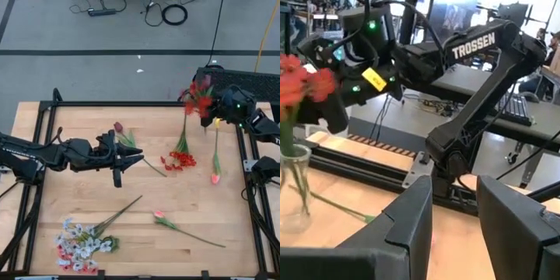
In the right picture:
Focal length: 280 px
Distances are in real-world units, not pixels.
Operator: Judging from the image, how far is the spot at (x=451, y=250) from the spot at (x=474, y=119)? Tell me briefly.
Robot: Around 26.4 centimeters.
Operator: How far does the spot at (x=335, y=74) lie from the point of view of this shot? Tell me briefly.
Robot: Its depth is about 40.4 centimeters.
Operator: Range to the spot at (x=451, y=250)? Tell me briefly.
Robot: Approximately 50.6 centimeters.
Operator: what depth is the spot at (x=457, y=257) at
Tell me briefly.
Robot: Looks like 49.4 centimeters.
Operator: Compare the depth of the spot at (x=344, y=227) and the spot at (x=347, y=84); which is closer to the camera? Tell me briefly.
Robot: The spot at (x=347, y=84), it seems.
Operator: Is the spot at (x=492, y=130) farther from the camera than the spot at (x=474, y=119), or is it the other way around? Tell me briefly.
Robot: Looks like the spot at (x=492, y=130).
